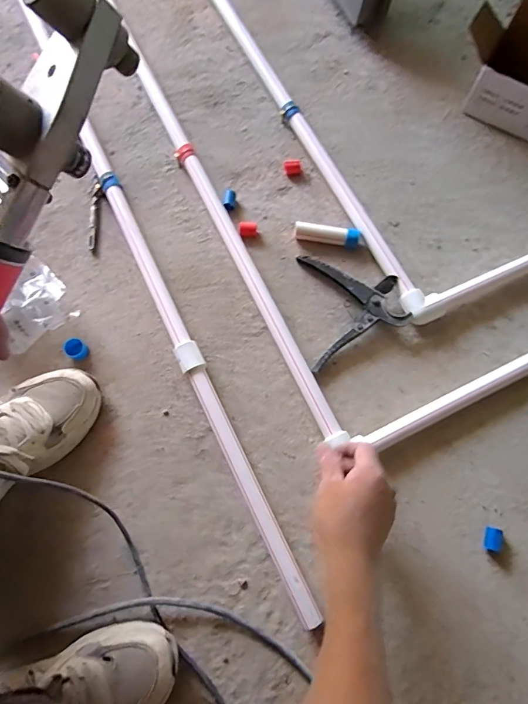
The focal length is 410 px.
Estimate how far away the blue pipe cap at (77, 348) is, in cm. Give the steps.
Opposite edges: (62, 350), (89, 350)
Physical size parallel to the image plane ≈ 3.9 cm
Apparent size = 89 − 62 = 27 px
Depth = focal length × physical size ÷ apparent size = 410 × 3.9 ÷ 27 = 59.2 cm
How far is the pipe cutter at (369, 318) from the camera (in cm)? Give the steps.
Opposite edges: (316, 259), (316, 374)
Physical size parallel to the image plane ≈ 17.1 cm
Apparent size = 374 − 259 = 115 px
Depth = focal length × physical size ÷ apparent size = 410 × 17.1 ÷ 115 = 61.0 cm
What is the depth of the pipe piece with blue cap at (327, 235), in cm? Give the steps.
Opposite edges: (294, 231), (361, 239)
Physical size parallel to the image plane ≈ 10.5 cm
Apparent size = √((361 − 294)² + (239 − 231)²) = 67 px
Depth = focal length × physical size ÷ apparent size = 410 × 10.5 ÷ 67 = 64.3 cm
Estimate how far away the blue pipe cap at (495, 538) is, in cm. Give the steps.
Opposite edges: (492, 526), (492, 554)
Physical size parallel to the image plane ≈ 3.5 cm
Apparent size = 554 − 526 = 28 px
Depth = focal length × physical size ÷ apparent size = 410 × 3.5 ÷ 28 = 51.2 cm
